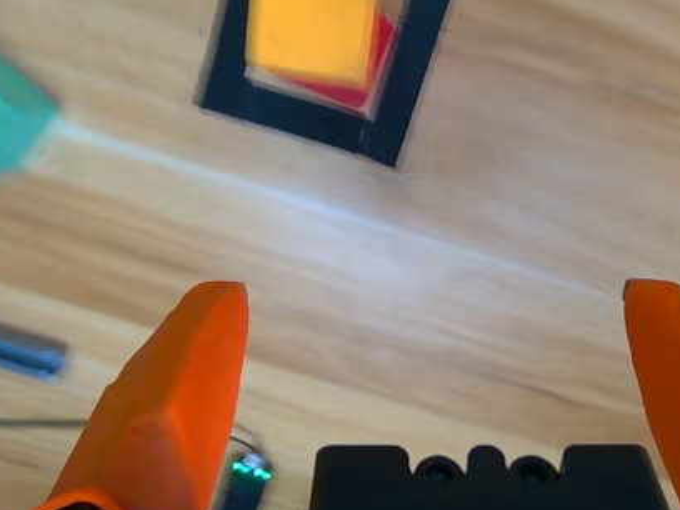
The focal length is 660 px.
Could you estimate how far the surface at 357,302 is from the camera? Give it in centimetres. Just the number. 34.1
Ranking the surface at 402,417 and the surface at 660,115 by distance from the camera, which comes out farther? surface at 402,417
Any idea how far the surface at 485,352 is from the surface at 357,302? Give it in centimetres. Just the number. 7.3
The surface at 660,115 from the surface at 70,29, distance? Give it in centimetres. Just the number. 28.5
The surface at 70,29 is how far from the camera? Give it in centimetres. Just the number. 32.4
